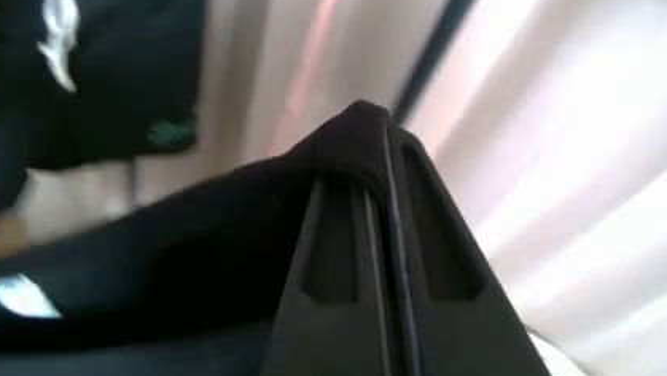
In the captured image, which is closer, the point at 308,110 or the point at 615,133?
the point at 615,133

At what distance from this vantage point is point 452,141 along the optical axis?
815mm

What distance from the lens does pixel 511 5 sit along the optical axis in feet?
2.03

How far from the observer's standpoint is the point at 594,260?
880 millimetres

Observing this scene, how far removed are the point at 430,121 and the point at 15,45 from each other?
0.55 meters

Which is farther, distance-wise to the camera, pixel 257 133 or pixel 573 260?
pixel 573 260

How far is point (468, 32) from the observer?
2.123 feet

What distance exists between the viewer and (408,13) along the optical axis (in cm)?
59.9

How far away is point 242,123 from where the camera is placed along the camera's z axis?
77.9 cm

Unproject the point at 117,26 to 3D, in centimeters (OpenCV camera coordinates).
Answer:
(-23.7, -17.8, 56.3)

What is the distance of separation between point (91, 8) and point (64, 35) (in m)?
0.04

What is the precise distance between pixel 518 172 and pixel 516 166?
1.0 cm

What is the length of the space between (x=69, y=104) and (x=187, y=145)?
0.623 ft

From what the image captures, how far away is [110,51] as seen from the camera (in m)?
0.59

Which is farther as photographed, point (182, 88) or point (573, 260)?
point (573, 260)

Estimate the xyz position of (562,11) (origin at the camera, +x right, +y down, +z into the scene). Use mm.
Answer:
(270, -206, 597)

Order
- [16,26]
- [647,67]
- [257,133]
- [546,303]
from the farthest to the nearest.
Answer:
[546,303], [257,133], [647,67], [16,26]

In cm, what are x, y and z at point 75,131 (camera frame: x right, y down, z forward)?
(-32.9, -7.3, 66.1)

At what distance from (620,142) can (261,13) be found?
50.2cm

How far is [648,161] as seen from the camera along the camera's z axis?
0.70 meters

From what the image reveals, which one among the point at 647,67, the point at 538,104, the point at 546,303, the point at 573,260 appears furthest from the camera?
the point at 546,303

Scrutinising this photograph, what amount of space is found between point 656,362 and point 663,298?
0.795ft

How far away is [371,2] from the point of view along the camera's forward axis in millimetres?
622
